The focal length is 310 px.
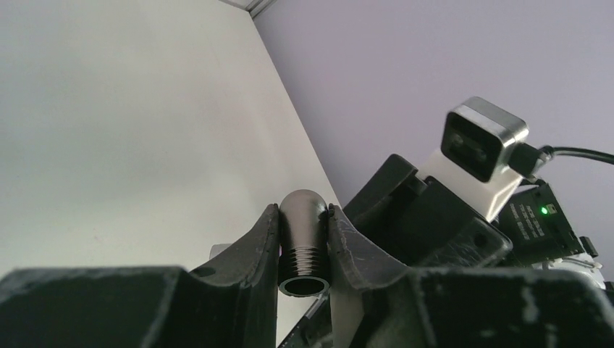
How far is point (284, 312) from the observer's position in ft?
1.725

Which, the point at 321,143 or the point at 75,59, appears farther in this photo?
the point at 321,143

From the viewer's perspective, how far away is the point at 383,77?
0.782 m

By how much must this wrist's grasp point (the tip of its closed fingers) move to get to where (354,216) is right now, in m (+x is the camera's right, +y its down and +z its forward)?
(0.033, 0.010, 0.062)

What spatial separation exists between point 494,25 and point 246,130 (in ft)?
1.883

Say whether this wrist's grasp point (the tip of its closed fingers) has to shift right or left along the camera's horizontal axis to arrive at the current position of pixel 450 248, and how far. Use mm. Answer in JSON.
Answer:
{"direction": "right", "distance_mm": 84}

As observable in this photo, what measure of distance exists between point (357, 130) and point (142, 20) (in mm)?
538

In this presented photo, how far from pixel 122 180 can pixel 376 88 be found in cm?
61.8

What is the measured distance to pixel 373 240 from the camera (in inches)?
8.71

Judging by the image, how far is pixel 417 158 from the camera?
0.783 m

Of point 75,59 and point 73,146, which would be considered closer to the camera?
point 73,146

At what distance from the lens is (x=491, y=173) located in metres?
0.191

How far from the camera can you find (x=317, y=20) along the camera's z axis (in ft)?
2.716

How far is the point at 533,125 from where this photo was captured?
0.666 metres

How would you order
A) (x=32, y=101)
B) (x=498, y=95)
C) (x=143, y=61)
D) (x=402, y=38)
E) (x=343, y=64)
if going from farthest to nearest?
(x=343, y=64), (x=402, y=38), (x=498, y=95), (x=143, y=61), (x=32, y=101)

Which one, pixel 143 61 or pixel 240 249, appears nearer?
pixel 240 249

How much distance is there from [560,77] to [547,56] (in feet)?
0.161

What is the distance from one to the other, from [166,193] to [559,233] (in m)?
0.438

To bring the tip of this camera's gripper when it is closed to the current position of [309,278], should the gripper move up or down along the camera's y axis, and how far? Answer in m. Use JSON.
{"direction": "down", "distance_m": 0.022}

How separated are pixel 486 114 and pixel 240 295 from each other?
186mm

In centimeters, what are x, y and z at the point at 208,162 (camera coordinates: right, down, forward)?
(-16.8, -2.1, 52.1)

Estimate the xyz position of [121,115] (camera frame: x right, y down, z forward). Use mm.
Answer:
(-258, -82, 425)

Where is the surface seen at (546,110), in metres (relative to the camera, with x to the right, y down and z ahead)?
(0.503, -0.136, 0.651)

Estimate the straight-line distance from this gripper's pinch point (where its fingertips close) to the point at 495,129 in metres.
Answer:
0.122

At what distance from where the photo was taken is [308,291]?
121mm

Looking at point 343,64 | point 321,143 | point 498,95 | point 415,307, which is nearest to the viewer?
point 415,307

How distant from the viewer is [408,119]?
2.540 feet
